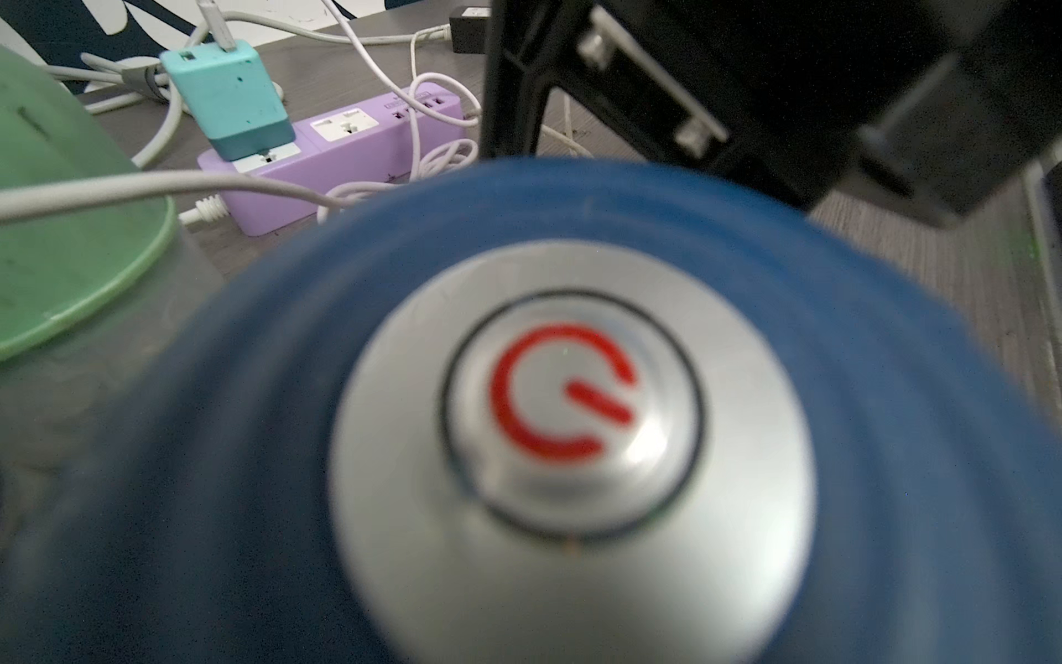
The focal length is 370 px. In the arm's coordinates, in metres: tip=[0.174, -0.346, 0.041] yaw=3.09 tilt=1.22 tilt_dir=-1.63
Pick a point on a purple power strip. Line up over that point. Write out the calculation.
Purple power strip: at (352, 144)
Where the gripper would land: (541, 560)
Error right in the image ~ -0.114 m
Error up in the image ~ 0.200 m
Image right, in the arm's axes = (cos(yaw), sin(yaw)) = (cos(3.09), sin(3.09)) = (-0.999, 0.052)
Image up, in the arm's axes = (-sin(yaw), cos(yaw)) = (-0.052, -0.999)
Move = error right * image right + error up * image up = -0.114 * (-0.999, 0.052) + 0.200 * (-0.052, -0.999) = (0.103, -0.206) m
New position = tip + move = (0.174, -0.346) + (0.103, -0.206) = (0.277, -0.552) m
Distance to move = sqrt(0.103**2 + (-0.206)**2) = 0.230 m
Lined up before the move (within 0.02 m)? 0.230 >= 0.02, so no
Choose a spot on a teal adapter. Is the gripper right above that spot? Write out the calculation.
Teal adapter: at (223, 81)
Where the gripper would land: (541, 560)
Error right in the image ~ -0.161 m
Error up in the image ~ 0.183 m
Image right, in the arm's axes = (cos(yaw), sin(yaw)) = (cos(3.09), sin(3.09)) = (-0.999, 0.052)
Image up, in the arm's axes = (-sin(yaw), cos(yaw)) = (-0.052, -0.999)
Move = error right * image right + error up * image up = -0.161 * (-0.999, 0.052) + 0.183 * (-0.052, -0.999) = (0.151, -0.191) m
New position = tip + move = (0.174, -0.346) + (0.151, -0.191) = (0.325, -0.537) m
Distance to move = sqrt(0.151**2 + (-0.191)**2) = 0.243 m
Lined up (within 0.02 m)? 0.243 >= 0.02, so no
